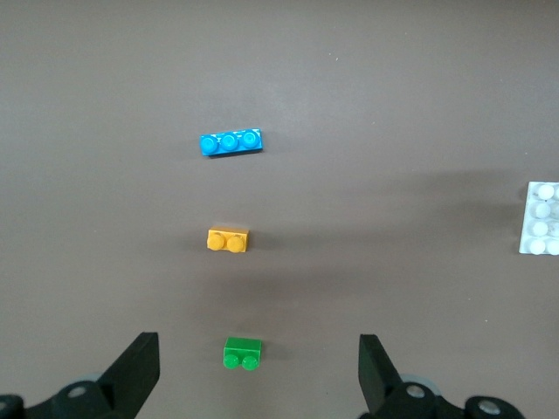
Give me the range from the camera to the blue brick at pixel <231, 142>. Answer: Approximately 51.5 cm.
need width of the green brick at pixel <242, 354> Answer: Approximately 6.3 cm.
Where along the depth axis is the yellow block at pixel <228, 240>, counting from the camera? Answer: Approximately 54.0 cm.
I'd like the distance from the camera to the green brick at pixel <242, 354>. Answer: Approximately 57.7 cm.
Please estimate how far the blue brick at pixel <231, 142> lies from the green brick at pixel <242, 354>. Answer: Approximately 35.5 cm.
